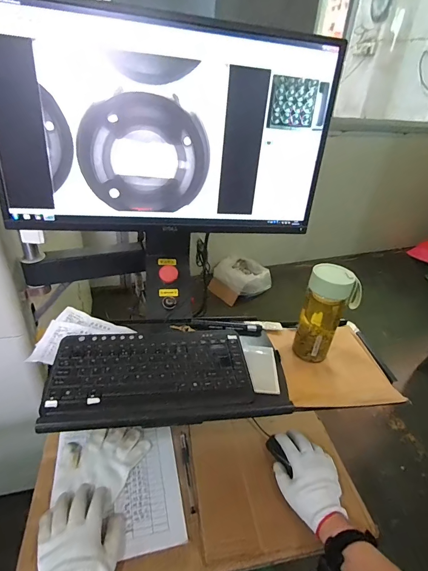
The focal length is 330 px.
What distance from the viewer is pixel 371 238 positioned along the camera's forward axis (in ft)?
8.106

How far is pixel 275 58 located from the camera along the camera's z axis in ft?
1.728

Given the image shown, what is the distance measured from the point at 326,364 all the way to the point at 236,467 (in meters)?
0.262

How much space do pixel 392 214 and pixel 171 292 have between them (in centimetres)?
230.3

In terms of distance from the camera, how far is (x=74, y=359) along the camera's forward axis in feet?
1.828

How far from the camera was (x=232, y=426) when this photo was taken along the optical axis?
27.54 inches

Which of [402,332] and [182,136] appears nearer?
[182,136]

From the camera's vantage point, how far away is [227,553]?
52.5 cm

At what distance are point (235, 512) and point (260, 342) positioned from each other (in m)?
0.293

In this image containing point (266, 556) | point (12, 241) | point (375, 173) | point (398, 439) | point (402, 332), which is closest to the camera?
point (266, 556)

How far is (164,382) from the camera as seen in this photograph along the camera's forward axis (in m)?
0.530

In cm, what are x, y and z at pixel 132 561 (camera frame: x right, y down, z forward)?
(-12.1, 41.0, 50.0)

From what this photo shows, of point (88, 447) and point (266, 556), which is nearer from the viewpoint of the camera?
point (266, 556)

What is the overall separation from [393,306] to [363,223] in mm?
663

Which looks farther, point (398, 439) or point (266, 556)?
point (398, 439)

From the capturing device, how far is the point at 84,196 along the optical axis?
59.9cm

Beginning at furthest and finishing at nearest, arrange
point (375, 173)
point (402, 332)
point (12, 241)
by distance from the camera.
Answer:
1. point (375, 173)
2. point (402, 332)
3. point (12, 241)

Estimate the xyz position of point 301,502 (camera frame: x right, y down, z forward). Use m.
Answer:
(0.146, 0.360, 0.554)

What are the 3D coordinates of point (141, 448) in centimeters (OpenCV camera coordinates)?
(-14.0, 31.3, 64.5)

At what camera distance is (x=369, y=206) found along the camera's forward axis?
2.422m

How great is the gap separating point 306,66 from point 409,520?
1487mm

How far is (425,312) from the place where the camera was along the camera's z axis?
211.7cm

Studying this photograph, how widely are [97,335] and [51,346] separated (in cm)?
8.0
